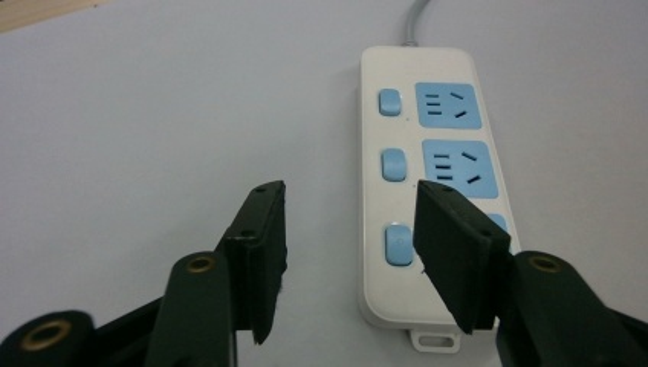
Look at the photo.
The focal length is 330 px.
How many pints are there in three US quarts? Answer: There are six pints in three US quarts.
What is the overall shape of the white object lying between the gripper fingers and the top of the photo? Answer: A long rectangle with rounded corners.
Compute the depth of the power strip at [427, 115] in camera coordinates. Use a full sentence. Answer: In camera coordinates, the power strip at [427, 115] has a depth of 18.6 centimetres.
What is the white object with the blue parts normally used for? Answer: It is used to plug several electrical devices into one power supply.
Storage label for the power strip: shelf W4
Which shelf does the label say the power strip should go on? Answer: Shelf W4.
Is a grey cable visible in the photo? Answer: Yes, it is.
